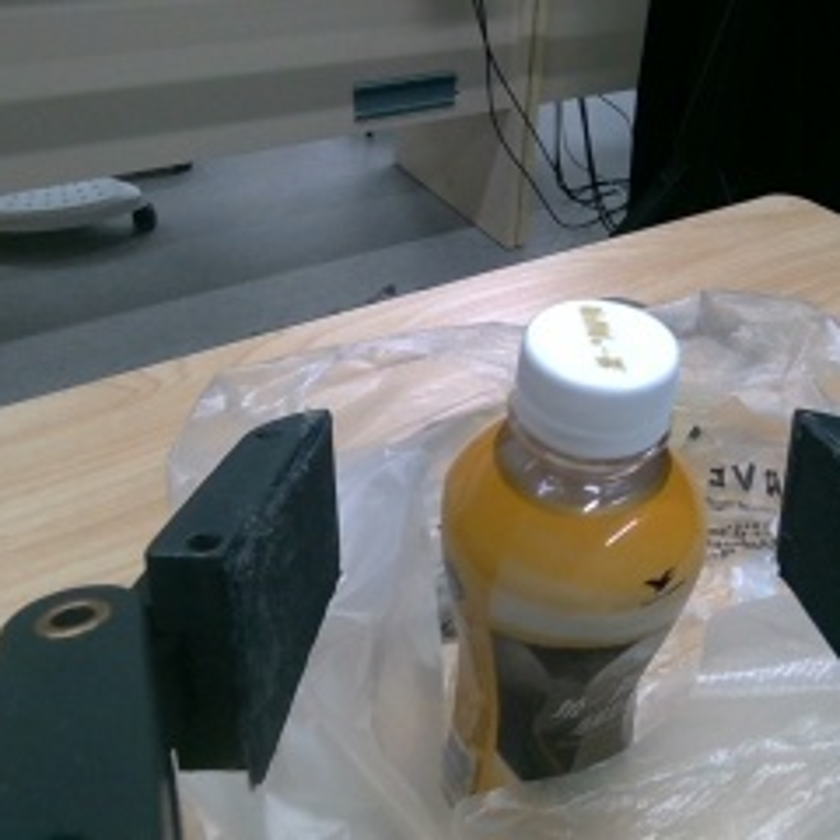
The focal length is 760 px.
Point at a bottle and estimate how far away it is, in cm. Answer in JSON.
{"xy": [575, 519], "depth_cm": 14.6}
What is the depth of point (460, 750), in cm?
19.0
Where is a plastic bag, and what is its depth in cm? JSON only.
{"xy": [764, 757], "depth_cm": 15.5}
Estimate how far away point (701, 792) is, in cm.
15.2
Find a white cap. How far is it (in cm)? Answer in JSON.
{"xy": [600, 355], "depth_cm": 13.6}
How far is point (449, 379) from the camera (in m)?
0.282
